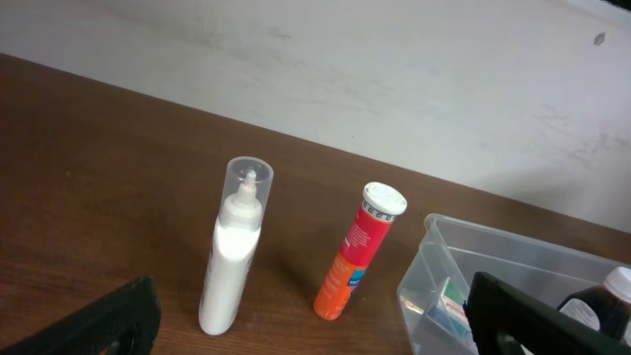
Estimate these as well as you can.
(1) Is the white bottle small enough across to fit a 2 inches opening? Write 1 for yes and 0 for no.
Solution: 1
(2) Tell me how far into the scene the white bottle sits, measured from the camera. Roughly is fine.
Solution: 8 inches or so.
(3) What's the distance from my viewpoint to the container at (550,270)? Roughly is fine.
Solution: It's 14 inches away.
